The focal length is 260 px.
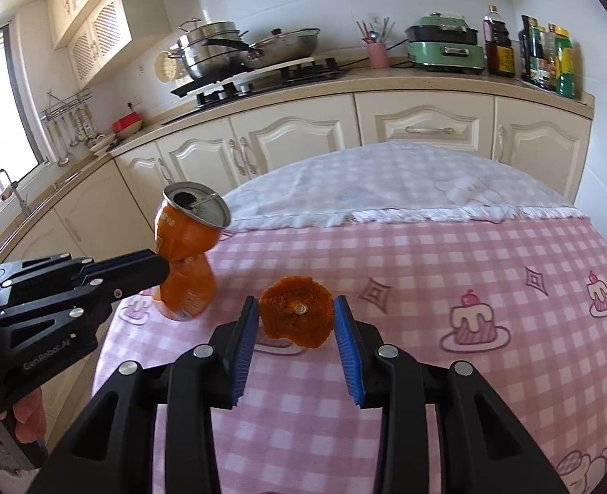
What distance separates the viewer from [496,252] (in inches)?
7.15

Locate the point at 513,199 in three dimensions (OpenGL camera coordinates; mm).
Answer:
(244, 52, -220)

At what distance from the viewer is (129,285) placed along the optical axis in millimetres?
116

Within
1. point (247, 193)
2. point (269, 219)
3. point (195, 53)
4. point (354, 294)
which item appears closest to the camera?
point (354, 294)

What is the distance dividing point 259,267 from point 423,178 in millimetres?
225

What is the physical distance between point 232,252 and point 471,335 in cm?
23.2

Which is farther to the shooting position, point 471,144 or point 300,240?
point 471,144

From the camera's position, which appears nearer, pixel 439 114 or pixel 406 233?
pixel 406 233

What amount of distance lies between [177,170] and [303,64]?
686mm

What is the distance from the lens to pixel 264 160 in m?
0.832

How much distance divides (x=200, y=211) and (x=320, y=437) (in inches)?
6.43

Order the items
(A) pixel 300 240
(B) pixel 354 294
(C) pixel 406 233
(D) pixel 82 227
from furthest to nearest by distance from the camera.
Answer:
(D) pixel 82 227 → (A) pixel 300 240 → (C) pixel 406 233 → (B) pixel 354 294

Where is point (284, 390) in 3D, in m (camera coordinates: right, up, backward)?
(-0.011, -0.092, -0.145)

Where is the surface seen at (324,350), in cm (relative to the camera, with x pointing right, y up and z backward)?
(1.4, -6.9, -16.2)

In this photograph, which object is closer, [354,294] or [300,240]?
[354,294]

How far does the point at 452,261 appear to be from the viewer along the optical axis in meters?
0.190

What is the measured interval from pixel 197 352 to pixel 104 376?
0.193 meters

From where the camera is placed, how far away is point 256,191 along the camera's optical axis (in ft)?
1.155

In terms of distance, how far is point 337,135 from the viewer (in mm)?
700

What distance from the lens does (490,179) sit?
25.8 cm

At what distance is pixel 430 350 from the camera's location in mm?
143

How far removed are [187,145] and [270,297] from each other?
95.4cm

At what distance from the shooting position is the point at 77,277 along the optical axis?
104 mm
